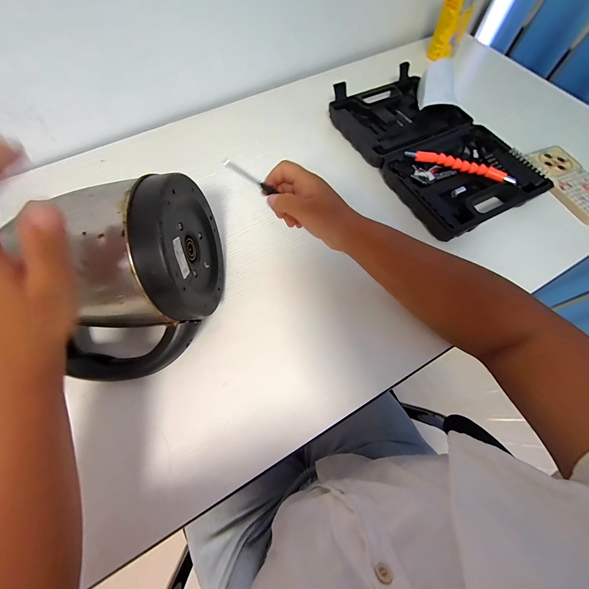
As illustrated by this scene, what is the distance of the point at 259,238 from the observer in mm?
396

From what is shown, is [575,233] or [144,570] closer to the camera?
[144,570]

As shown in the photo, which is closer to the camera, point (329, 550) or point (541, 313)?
point (329, 550)

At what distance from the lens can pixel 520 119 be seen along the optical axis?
0.673 metres

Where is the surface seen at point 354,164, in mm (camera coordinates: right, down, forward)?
(109, -236, 480)

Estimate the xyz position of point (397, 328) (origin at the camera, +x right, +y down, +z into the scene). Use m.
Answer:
(0.134, 0.045, 0.343)

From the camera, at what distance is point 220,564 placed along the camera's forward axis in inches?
14.18

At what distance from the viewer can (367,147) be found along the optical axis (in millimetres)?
436

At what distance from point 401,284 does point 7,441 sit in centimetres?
34.3

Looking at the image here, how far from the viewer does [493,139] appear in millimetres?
455

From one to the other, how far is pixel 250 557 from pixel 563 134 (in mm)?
1023

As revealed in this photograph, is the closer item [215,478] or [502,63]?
[215,478]

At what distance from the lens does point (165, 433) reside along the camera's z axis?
11.40 inches

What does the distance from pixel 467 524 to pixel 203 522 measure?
381mm

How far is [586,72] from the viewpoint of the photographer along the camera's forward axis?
0.668 m

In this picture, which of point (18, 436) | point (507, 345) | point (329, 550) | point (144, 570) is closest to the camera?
point (18, 436)

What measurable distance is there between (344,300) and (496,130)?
0.806 metres

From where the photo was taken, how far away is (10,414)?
0.163 meters

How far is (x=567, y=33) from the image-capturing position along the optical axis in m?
0.601

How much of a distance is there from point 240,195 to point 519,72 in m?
0.729

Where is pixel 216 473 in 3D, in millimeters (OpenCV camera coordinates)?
(-84, 192, 282)

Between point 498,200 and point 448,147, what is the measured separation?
12.8 cm

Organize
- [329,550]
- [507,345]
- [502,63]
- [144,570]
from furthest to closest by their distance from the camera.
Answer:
[502,63] → [144,570] → [507,345] → [329,550]
